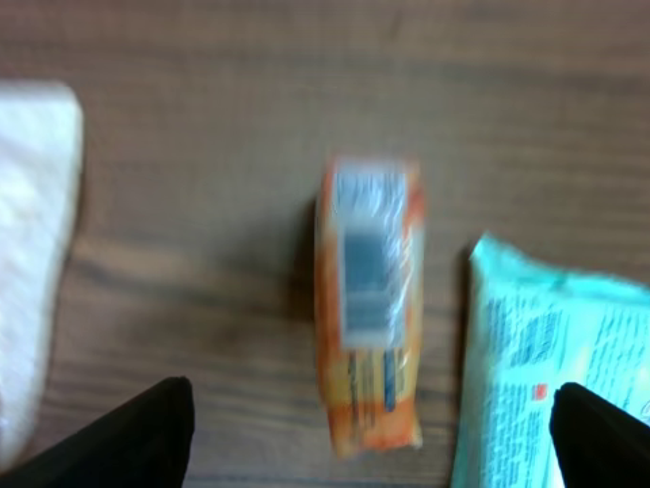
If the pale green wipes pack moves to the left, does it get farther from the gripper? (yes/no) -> no
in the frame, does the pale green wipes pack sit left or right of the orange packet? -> right
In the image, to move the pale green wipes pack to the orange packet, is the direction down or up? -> up
